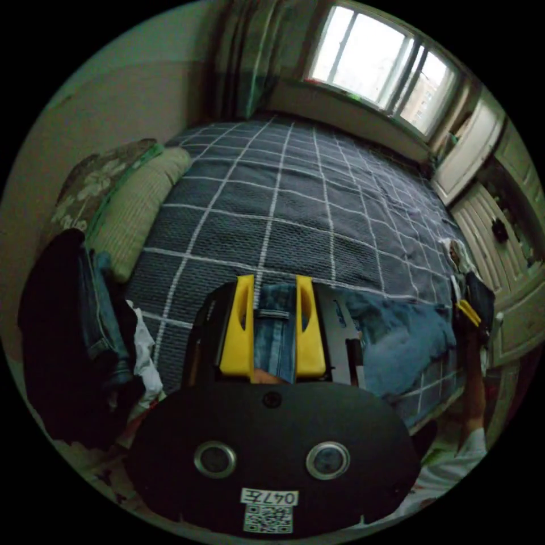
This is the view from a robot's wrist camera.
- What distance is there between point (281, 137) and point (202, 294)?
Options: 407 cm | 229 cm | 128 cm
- 128 cm
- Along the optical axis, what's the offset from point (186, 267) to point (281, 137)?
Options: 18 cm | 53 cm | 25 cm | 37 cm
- 53 cm
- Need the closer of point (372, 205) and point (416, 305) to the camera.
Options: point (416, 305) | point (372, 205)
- point (416, 305)
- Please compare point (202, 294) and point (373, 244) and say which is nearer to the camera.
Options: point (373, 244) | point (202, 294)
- point (202, 294)
